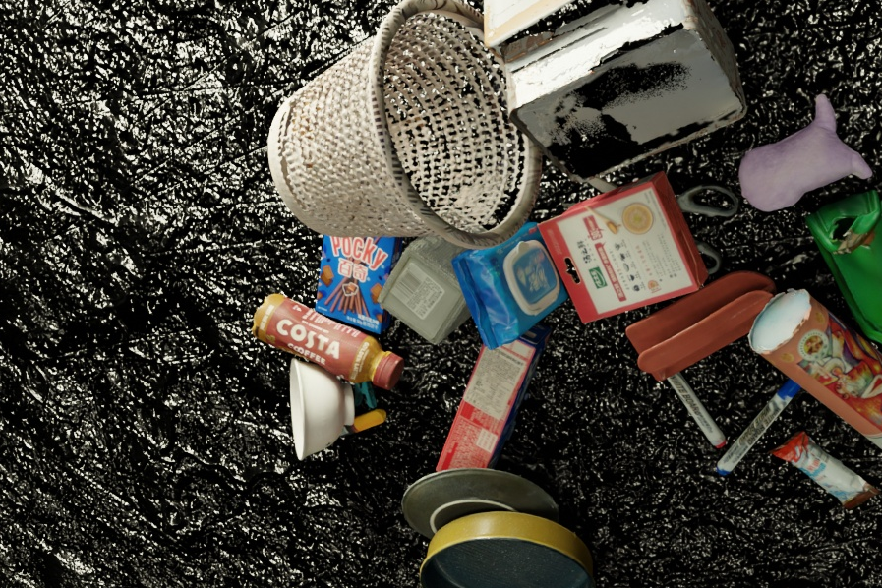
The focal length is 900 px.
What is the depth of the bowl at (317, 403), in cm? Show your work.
Endpoints: (294, 358), (302, 460)
Actual size ≈ 11.9 cm
Apparent size = sqrt((302 - 294)^2 + (460 - 358)^2) = 102 px
Distance = focal length * actual size / apparent size = 900 * 11.9 / 102 = 105.0 cm
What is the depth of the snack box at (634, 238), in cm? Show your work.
Endpoints: (561, 278), (687, 223)
Actual size ≈ 13.3 cm
Apparent size = sqrt((687 - 561)^2 + (278 - 223)^2) = 137 px
Distance = focal length * actual size / apparent size = 900 * 13.3 / 137 = 87.4 cm
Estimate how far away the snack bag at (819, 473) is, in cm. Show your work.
Endpoints: (786, 441), (863, 502)
Actual size ≈ 9.8 cm
Apparent size = sqrt((863 - 786)^2 + (502 - 441)^2) = 98 px
Distance = focal length * actual size / apparent size = 900 * 9.8 / 98 = 90.0 cm
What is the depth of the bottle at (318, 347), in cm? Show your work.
Endpoints: (256, 310), (399, 376)
Actual size ≈ 18.0 cm
Apparent size = sqrt((399 - 256)^2 + (376 - 310)^2) = 157 px
Distance = focal length * actual size / apparent size = 900 * 18.0 / 157 = 103.2 cm
